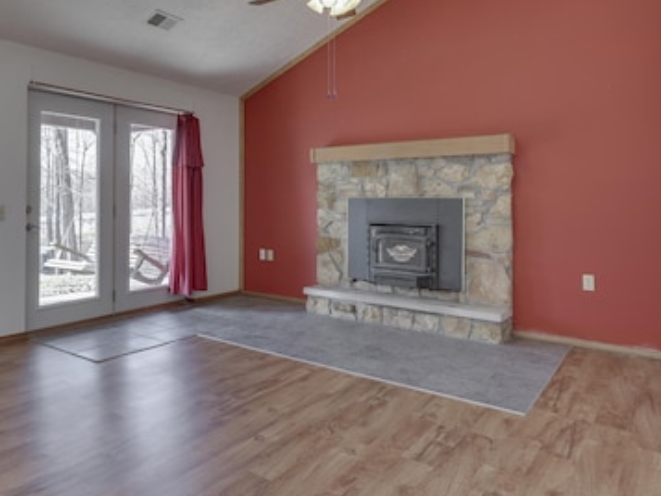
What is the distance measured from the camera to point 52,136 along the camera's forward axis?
397 centimetres

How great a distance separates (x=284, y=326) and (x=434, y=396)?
5.79 ft

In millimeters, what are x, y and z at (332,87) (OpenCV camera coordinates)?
(-2, -1652, 5122)

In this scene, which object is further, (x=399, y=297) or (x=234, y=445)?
(x=399, y=297)

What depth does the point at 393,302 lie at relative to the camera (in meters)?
4.50

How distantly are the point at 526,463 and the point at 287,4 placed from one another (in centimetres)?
381

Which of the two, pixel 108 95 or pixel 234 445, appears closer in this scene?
pixel 234 445

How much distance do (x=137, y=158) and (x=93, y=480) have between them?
342 centimetres

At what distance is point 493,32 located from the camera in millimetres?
4269

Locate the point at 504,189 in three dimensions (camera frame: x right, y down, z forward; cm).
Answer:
(136, -48, 424)

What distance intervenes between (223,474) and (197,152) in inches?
148

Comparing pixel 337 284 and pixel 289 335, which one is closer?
pixel 289 335

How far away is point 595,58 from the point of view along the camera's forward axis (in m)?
3.92

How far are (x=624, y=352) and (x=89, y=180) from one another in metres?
4.43

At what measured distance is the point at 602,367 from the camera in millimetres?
3660

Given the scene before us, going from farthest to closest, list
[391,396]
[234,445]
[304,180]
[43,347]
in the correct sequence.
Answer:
[304,180] → [43,347] → [391,396] → [234,445]

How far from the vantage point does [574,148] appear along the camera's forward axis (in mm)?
4054

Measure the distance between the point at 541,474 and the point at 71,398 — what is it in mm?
2332

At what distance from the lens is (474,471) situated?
7.30ft

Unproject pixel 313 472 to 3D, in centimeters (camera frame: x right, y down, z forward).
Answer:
(-8, 90, 214)

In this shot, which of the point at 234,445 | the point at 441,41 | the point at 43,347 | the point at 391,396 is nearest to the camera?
the point at 234,445

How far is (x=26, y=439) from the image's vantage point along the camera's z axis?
2.26 m

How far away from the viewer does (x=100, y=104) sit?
431cm
